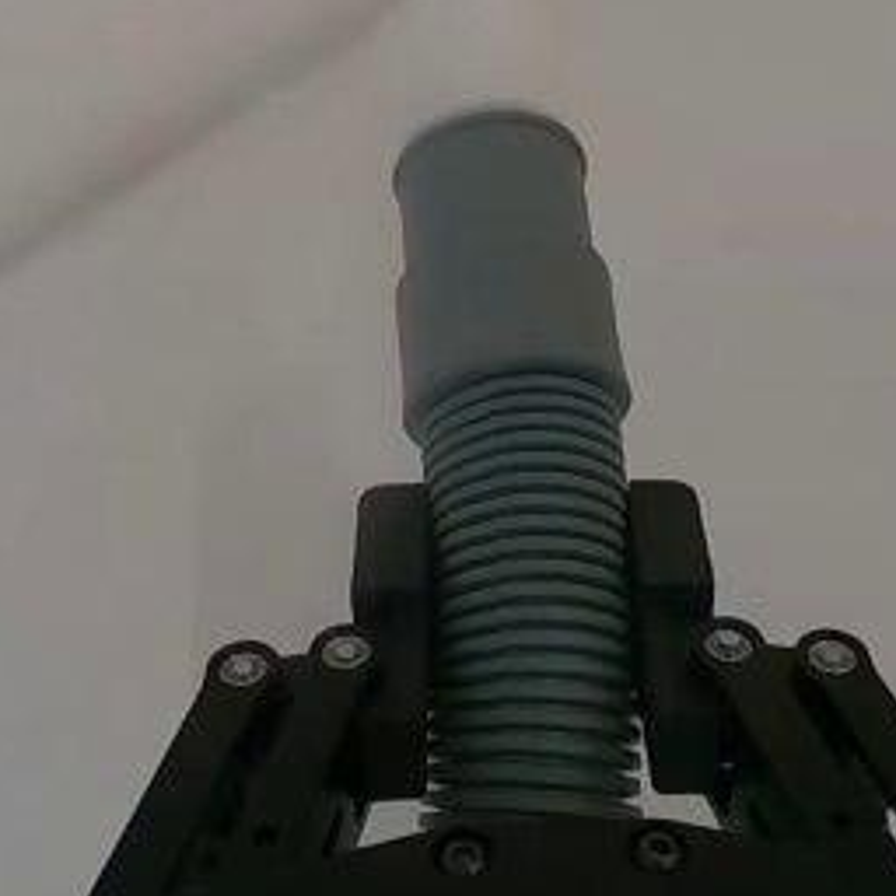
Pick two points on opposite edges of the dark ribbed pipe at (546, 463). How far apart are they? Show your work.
Physical size ≈ 2.4 cm
Endpoints: (426, 471), (625, 459)
Apparent size = √((625 - 426)² + (471 - 459)²) = 199 px
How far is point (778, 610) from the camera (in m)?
0.213
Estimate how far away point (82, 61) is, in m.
0.323
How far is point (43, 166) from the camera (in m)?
0.328
